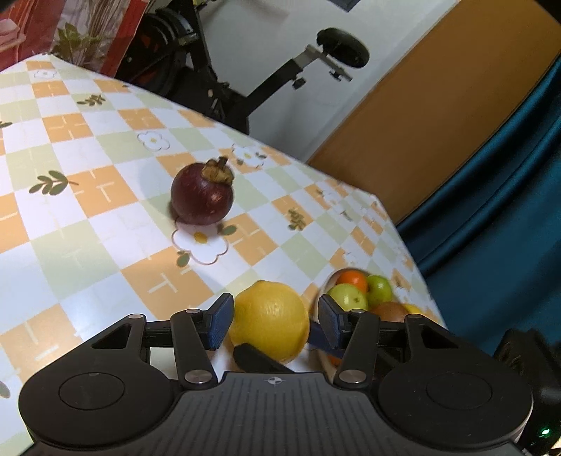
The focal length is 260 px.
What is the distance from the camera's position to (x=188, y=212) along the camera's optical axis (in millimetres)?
210

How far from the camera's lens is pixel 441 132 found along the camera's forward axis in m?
0.53

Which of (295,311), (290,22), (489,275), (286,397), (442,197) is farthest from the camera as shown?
(290,22)

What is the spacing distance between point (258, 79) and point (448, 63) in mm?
872

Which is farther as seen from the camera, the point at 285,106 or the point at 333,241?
the point at 285,106

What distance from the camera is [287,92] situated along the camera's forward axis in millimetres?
1078

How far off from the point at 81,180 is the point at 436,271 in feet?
2.38

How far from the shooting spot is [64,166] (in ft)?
0.58

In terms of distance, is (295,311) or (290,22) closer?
(295,311)

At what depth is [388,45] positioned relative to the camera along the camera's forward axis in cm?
85.2

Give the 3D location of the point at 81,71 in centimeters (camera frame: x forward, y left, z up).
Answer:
(27.0, 31.2, 26.7)

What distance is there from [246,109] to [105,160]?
81.3 centimetres

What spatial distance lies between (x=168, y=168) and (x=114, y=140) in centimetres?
7.4

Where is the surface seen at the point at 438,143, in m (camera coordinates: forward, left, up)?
(0.542, -0.416, 0.239)

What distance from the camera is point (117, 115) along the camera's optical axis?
264 mm

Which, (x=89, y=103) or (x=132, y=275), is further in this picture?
(x=89, y=103)

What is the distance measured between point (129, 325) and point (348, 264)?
32.0 centimetres

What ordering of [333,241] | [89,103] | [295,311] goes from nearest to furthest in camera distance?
1. [295,311]
2. [89,103]
3. [333,241]

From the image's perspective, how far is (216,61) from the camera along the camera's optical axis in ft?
3.41

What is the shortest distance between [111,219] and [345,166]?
589 mm

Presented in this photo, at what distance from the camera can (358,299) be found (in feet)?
0.78

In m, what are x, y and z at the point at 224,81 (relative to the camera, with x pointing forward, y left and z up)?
(1.089, 0.244, 0.752)

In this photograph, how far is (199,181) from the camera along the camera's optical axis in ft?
0.67
